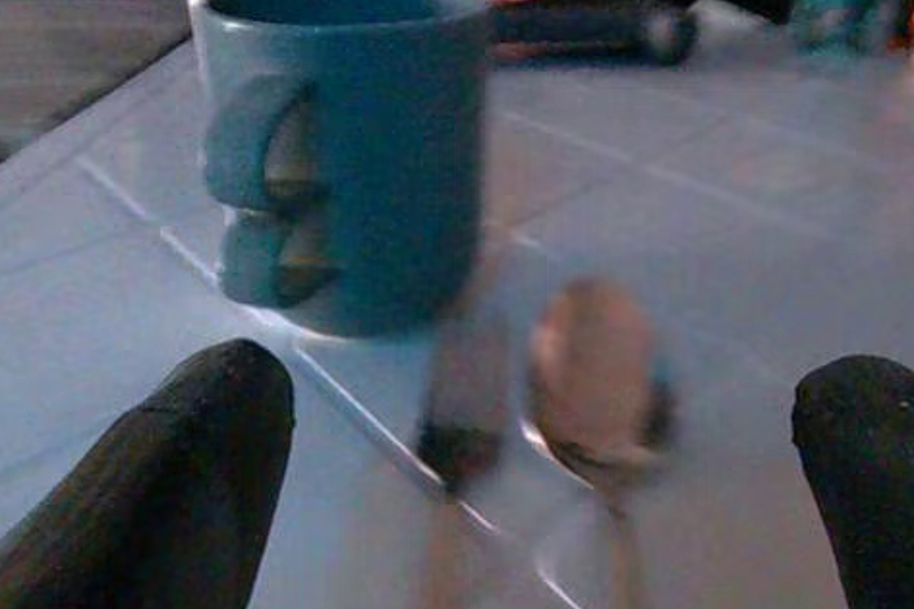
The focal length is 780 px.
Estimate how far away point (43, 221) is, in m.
0.315
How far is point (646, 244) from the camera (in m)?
0.289
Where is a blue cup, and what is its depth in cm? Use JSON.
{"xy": [344, 87], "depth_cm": 18.7}
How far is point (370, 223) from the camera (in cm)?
20.9
